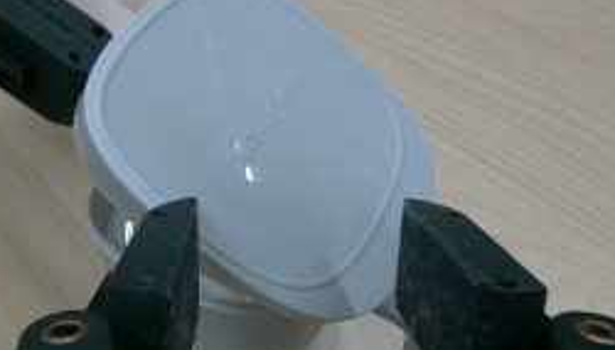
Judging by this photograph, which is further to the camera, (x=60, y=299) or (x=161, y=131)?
(x=60, y=299)

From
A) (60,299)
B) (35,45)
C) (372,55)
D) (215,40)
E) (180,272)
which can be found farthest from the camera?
(372,55)

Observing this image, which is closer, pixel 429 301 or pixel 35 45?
pixel 429 301

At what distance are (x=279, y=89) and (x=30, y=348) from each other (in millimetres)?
99

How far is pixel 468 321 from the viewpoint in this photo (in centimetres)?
7.6

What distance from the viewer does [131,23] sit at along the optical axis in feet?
0.43

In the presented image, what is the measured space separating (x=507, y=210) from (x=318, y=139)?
174 millimetres

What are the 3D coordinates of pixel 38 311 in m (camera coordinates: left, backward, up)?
(0.125, -0.233, -0.063)

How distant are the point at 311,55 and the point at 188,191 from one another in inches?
2.21

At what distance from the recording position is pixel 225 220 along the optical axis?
0.401ft

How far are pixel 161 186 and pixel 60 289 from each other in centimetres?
16.3

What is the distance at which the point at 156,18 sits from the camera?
13.5cm

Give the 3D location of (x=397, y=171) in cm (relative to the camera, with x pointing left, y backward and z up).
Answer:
(-2.4, -14.9, 0.1)

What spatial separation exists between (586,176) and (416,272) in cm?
24.4

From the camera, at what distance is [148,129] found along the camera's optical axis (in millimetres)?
125

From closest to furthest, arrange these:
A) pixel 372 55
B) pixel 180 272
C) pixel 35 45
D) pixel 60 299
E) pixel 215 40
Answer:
pixel 180 272 → pixel 35 45 → pixel 215 40 → pixel 60 299 → pixel 372 55

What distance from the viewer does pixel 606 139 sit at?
319mm

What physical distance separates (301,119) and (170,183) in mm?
41

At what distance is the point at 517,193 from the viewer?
291mm

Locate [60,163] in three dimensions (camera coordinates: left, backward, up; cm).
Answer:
(14.0, -29.1, 0.6)

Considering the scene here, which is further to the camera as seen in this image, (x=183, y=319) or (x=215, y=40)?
(x=215, y=40)

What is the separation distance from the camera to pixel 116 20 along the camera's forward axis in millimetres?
246

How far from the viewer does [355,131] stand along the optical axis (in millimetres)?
148
